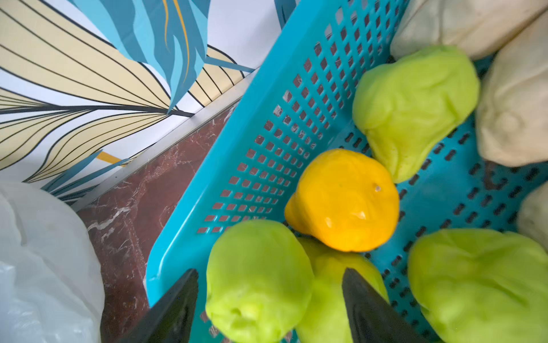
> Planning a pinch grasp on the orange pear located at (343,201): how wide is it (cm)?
Roughly 7.0 centimeters.
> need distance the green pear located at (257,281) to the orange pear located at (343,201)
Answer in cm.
Roughly 6.8 centimeters.
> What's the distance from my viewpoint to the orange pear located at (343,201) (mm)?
Roughly 124 millimeters.
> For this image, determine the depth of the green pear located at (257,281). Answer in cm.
Roughly 9.9 centimeters.
